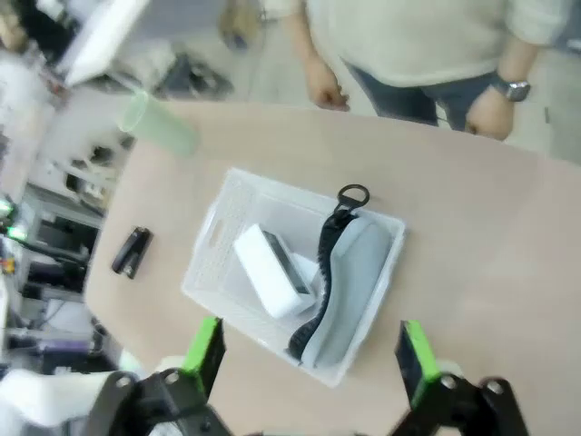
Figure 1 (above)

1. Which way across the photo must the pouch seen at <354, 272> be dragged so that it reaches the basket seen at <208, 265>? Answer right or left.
left
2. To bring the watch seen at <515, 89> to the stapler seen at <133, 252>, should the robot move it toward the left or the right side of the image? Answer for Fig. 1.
left
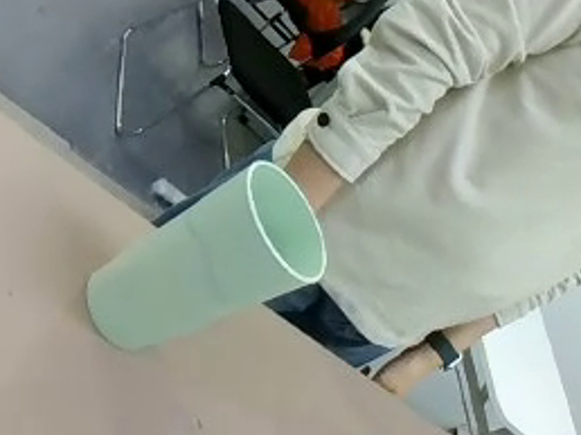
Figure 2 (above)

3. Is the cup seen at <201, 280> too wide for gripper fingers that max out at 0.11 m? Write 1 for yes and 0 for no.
0
